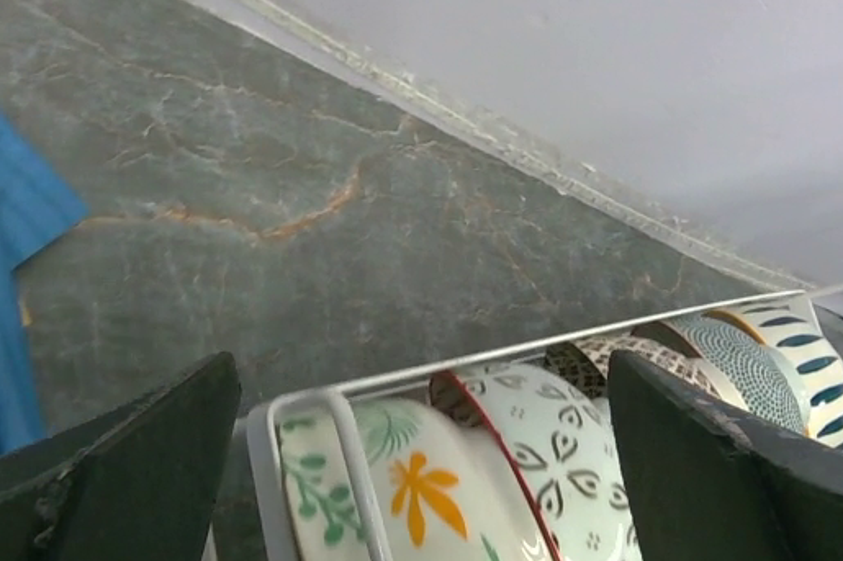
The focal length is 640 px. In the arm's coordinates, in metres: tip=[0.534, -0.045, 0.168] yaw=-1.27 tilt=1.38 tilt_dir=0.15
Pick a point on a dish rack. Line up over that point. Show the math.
Dish rack: at (257, 429)
Spot straight below the gripper: (322, 403)
Offset right in the picture ≈ -0.017 m
Offset up in the picture ≈ -0.010 m
Picture right, in the arm's axes = (cos(yaw), sin(yaw)) = (cos(-1.27), sin(-1.27)) = (0.296, -0.955)
Picture up, in the arm's axes = (-sin(yaw), cos(yaw)) = (0.955, 0.296)
Move = offset right × picture right + offset up × picture up = -0.017 × (0.296, -0.955) + (-0.010) × (0.955, 0.296) = (-0.015, 0.013) m
New position = tip + move = (0.534, -0.045) + (-0.015, 0.013) = (0.519, -0.032) m
Distance to move = √((-0.015)² + 0.013²) = 0.01985 m
Lined up already (within 0.02 m)? 0.01985 < 0.02, so yes
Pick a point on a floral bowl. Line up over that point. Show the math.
Floral bowl: at (555, 437)
Spot straight below the gripper: (322, 403)
Offset right in the picture ≈ 0.066 m
Offset up in the picture ≈ -0.007 m
Picture right, in the arm's axes = (cos(yaw), sin(yaw)) = (cos(-1.27), sin(-1.27)) = (0.296, -0.955)
Picture up, in the arm's axes = (-sin(yaw), cos(yaw)) = (0.955, 0.296)
Move = offset right × picture right + offset up × picture up = 0.066 × (0.296, -0.955) + (-0.007) × (0.955, 0.296) = (0.013, -0.065) m
New position = tip + move = (0.534, -0.045) + (0.013, -0.065) = (0.547, -0.110) m
Distance to move = √(0.013² + (-0.065)²) = 0.066 m
Lined up already (within 0.02 m)? 0.066 ≥ 0.02, so no
